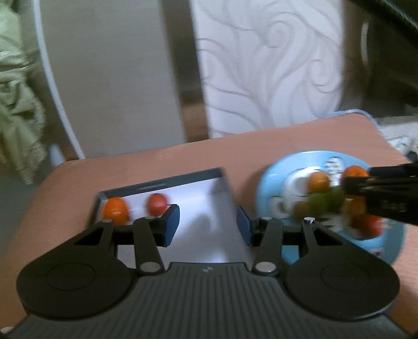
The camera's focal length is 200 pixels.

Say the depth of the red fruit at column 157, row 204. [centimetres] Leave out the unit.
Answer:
23.0
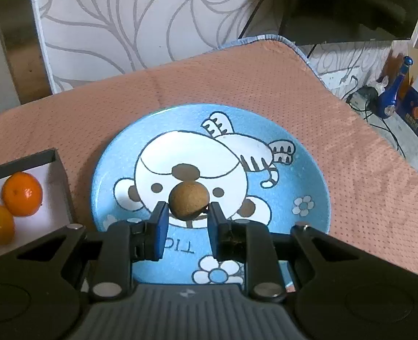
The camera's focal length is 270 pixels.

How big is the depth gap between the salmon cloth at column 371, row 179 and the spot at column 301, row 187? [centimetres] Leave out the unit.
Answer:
4.1
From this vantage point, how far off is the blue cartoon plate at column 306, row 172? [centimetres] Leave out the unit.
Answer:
25.6
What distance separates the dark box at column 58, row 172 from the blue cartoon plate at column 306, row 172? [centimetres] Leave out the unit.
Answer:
23.4
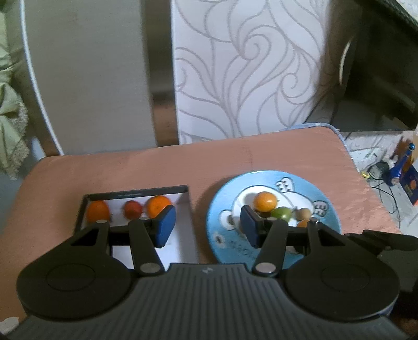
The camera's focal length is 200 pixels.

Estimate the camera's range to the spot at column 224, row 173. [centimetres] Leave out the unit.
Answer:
36.8
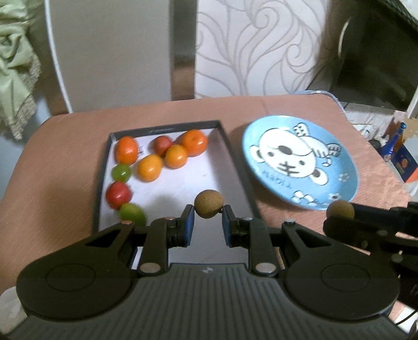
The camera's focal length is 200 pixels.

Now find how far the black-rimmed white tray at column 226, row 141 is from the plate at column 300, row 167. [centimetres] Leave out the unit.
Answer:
13.1
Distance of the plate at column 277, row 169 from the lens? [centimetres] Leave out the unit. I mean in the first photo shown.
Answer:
25.2
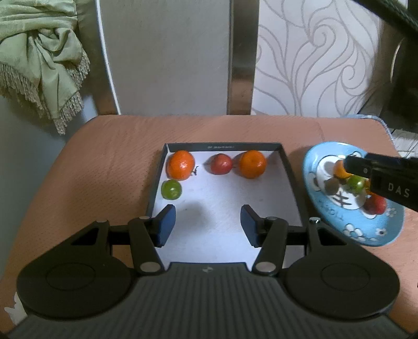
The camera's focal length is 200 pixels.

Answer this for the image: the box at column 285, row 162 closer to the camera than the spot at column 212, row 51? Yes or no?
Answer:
yes
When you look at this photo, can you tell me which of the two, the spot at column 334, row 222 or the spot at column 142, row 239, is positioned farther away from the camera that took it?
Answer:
spot at column 334, row 222
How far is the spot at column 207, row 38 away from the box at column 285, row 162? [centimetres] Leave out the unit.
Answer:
29.4
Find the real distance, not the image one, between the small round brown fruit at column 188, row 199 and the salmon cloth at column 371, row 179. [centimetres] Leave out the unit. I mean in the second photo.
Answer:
25.5
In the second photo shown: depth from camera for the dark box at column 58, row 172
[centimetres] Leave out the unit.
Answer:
22.0
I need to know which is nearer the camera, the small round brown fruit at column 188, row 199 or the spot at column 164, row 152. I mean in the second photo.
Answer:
small round brown fruit at column 188, row 199
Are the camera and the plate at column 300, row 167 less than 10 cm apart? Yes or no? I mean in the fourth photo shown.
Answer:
no
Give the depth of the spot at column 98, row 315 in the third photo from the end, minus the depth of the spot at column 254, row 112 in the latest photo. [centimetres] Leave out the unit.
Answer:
-50.4
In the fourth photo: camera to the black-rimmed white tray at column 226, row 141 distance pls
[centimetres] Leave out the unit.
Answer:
27.9
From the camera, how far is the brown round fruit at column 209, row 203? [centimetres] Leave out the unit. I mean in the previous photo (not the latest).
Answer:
15.2
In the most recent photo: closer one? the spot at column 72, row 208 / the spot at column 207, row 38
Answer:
spot at column 72, row 208
